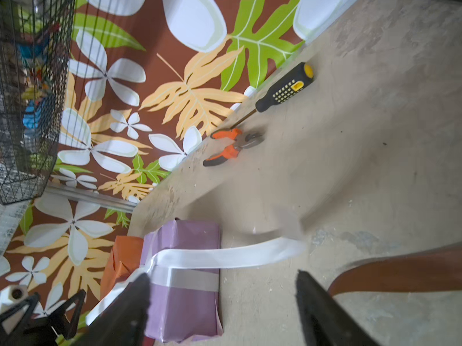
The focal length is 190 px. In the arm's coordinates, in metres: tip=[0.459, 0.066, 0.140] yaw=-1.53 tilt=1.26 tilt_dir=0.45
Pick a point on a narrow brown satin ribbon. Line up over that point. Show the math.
Narrow brown satin ribbon: pixel (393, 275)
Spot straight below the gripper: (343, 296)
Offset right in the picture ≈ 0.040 m
Offset up in the picture ≈ 0.010 m
Picture right, in the arm's axes = (cos(yaw), sin(yaw)) = (cos(-1.53), sin(-1.53)) = (0.041, -0.999)
Picture up, in the arm's axes = (-sin(yaw), cos(yaw)) = (0.999, 0.041)
Move = offset right × picture right + offset up × picture up = 0.040 × (0.041, -0.999) + 0.010 × (0.999, 0.041) = (0.012, -0.040) m
Goal = tip + move = (0.459, 0.066) + (0.012, -0.040) = (0.471, 0.026) m
Distance to move = √(0.012² + (-0.040)²) = 0.042 m
Lined up before moving (within 0.02 m)? 0.042 ≥ 0.02, so no
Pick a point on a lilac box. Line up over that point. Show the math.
Lilac box: pixel (183, 317)
Spot straight below the gripper: (343, 296)
Offset right in the picture ≈ -0.168 m
Offset up in the picture ≈ -0.015 m
Picture right, in the arm's axes = (cos(yaw), sin(yaw)) = (cos(-1.53), sin(-1.53)) = (0.041, -0.999)
Picture up, in the arm's axes = (-sin(yaw), cos(yaw)) = (0.999, 0.041)
Move = offset right × picture right + offset up × picture up = -0.168 × (0.041, -0.999) + (-0.015) × (0.999, 0.041) = (-0.022, 0.167) m
Goal = tip + move = (0.459, 0.066) + (-0.022, 0.167) = (0.437, 0.233) m
Distance to move = √((-0.022)² + 0.167²) = 0.168 m
Lined up before moving (within 0.02 m)? 0.168 ≥ 0.02, so no
